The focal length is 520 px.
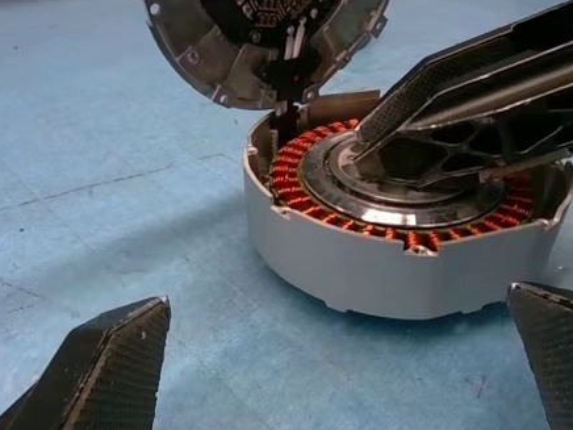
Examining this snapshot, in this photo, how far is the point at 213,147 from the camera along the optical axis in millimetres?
222

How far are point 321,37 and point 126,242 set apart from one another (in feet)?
0.302

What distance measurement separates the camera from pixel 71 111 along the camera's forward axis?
0.823 ft

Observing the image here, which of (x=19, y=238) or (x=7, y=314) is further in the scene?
(x=19, y=238)

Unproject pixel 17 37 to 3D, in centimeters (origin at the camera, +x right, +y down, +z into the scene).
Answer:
(-17.7, -11.7, 34.5)

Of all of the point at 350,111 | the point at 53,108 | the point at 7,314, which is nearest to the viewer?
the point at 7,314

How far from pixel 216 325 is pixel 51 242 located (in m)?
0.066

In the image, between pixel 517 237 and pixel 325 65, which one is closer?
pixel 517 237

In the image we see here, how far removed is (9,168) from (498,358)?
0.617 ft

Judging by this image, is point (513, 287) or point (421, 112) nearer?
point (513, 287)

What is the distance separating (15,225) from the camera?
17.4 cm

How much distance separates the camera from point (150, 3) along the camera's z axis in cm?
13.1

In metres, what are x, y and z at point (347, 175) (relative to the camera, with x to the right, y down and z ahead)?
(0.017, -0.011, 0.149)

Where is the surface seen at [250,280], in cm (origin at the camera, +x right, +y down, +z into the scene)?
(-1.1, 2.0, 15.4)

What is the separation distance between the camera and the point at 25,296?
146 mm

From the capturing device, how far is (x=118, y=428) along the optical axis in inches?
3.05

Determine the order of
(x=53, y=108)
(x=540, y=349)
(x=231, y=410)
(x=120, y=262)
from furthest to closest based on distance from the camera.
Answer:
(x=53, y=108) → (x=120, y=262) → (x=231, y=410) → (x=540, y=349)

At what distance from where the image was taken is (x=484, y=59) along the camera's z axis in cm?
14.4

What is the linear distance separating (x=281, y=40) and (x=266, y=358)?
9.7 centimetres

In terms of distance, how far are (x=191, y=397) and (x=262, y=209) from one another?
0.165 feet

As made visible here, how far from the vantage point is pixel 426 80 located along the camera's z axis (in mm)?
147

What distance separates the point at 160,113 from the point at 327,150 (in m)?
0.117

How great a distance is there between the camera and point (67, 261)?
16.0 cm
